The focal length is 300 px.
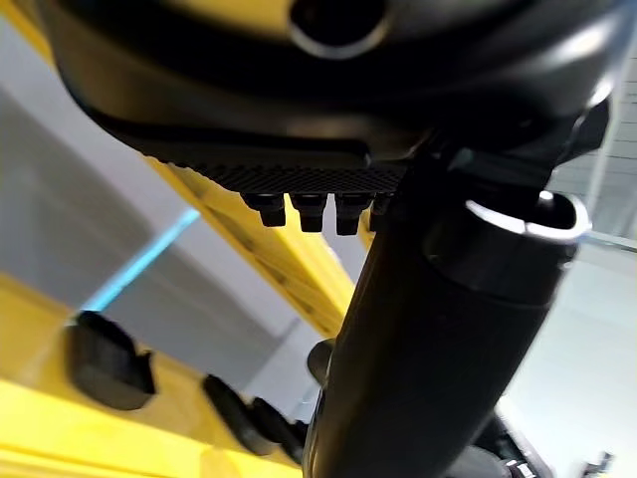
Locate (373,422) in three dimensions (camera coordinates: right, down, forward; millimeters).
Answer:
(10, 43, 76)

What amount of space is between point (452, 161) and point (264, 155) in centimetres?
3.8

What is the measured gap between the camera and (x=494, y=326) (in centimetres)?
6.1

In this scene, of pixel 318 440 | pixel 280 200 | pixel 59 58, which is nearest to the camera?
pixel 59 58

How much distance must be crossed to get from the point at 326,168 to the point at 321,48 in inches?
1.04

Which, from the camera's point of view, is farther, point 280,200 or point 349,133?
point 280,200

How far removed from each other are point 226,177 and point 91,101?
0.029 meters

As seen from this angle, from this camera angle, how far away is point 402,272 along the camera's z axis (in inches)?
2.57

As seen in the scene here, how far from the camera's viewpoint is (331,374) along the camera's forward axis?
3.45 inches

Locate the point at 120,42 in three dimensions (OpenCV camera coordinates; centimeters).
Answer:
(-3.5, -3.5, 5.0)

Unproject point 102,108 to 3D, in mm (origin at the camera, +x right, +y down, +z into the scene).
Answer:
(-46, -29, 60)

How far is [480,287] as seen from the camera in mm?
58

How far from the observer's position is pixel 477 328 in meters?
0.062

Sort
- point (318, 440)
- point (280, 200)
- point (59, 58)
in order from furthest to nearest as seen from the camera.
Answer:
1. point (280, 200)
2. point (318, 440)
3. point (59, 58)

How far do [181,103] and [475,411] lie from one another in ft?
0.292

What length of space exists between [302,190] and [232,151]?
0.025 m

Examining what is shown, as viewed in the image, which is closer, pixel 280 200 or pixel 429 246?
pixel 429 246

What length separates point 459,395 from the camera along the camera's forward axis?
0.067 meters

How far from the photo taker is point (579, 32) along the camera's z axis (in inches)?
1.65

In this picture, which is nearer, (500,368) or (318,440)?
(500,368)

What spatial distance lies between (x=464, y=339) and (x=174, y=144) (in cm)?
7.3

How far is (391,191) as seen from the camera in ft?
0.278

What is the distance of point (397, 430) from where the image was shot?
0.248 feet
